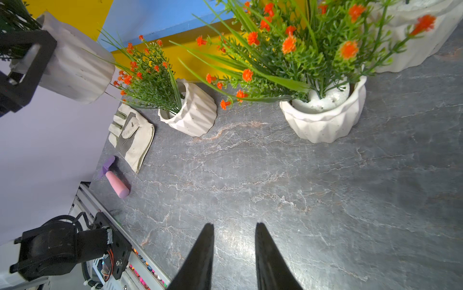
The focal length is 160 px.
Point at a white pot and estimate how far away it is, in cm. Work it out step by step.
Location: (195, 118)
Edges: (178, 130), (202, 90)
Apparent size = sqrt((202 - 178)^2 + (130 - 90)^2) = 47 px
Real size: about 8.3 cm
Depth = focal length * real size / apparent size = 160 * 8.3 / 47 = 28.3 cm
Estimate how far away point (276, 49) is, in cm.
12.4
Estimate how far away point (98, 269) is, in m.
0.413
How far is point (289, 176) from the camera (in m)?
0.236
